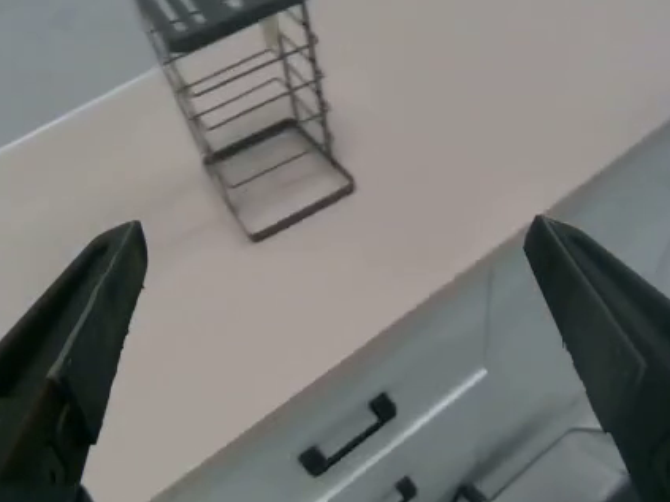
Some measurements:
So how far is the spot at pixel (22, 68) from the spot at pixel (571, 193) (cm)?
69.3
Judging from the image, how far is the spot at pixel (431, 352) from the spot at pixel (422, 309) (cm)?
10.3
The spot at pixel (499, 251) to the spot at pixel (51, 91), how far (cm)?
64.4
